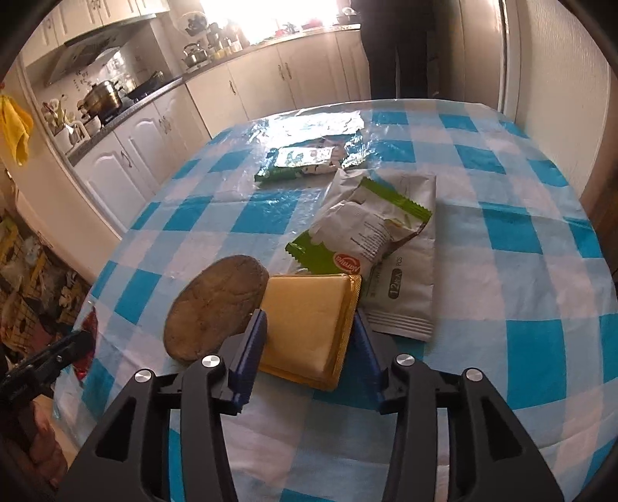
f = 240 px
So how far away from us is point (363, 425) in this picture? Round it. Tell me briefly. Approximately 10 cm.
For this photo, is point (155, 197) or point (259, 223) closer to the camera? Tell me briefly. Closer: point (259, 223)
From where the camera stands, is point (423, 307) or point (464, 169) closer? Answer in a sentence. It looks like point (423, 307) is nearer.
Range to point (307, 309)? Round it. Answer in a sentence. I'd say 11 cm.
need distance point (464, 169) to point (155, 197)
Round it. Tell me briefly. Estimated: 43 cm.
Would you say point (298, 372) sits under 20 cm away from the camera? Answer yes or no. Yes.
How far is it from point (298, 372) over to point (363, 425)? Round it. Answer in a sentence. I'd say 5 cm.
